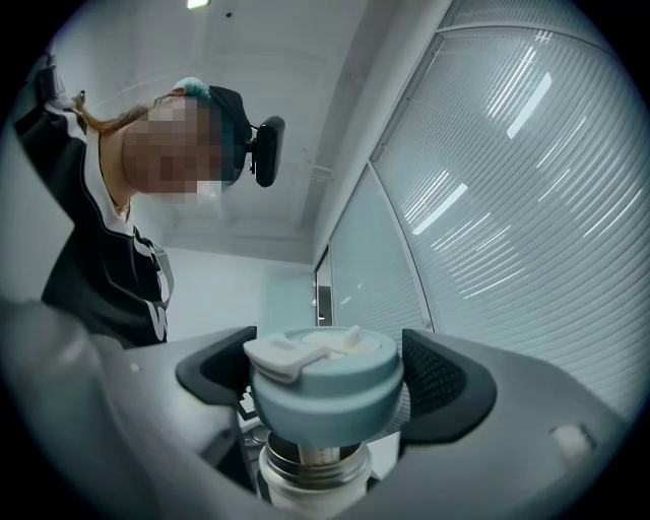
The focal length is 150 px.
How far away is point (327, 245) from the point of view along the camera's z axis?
201.2 cm

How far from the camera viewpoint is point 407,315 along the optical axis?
2.022 feet

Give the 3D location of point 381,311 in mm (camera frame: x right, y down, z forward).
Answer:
(292, 301, 804)

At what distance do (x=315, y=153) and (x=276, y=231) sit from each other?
1610mm

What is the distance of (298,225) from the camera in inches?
121.05

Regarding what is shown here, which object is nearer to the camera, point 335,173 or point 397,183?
point 397,183

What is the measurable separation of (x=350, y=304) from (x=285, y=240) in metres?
2.080

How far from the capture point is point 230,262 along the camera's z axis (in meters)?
2.324

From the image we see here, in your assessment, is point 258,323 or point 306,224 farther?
point 306,224

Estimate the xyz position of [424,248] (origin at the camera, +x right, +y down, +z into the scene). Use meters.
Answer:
(0.398, -0.037, 0.585)

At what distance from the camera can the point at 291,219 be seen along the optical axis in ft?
9.670

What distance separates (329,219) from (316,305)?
4.468 feet

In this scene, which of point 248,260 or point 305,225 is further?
point 305,225

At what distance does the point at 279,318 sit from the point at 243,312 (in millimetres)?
554

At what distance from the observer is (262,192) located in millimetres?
2386

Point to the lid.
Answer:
[325, 385]

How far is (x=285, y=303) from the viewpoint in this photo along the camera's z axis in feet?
7.531

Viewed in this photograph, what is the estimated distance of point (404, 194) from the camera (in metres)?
0.725
